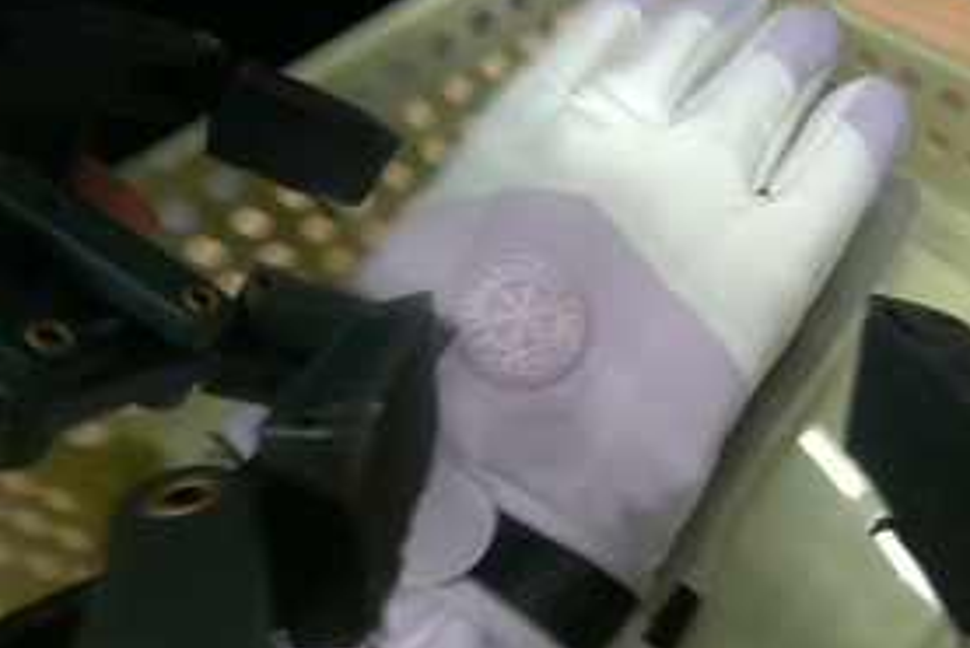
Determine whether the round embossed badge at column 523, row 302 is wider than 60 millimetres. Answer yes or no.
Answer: no
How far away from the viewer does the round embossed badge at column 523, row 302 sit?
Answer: About 167 millimetres from the camera.
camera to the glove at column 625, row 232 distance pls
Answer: Around 175 millimetres.
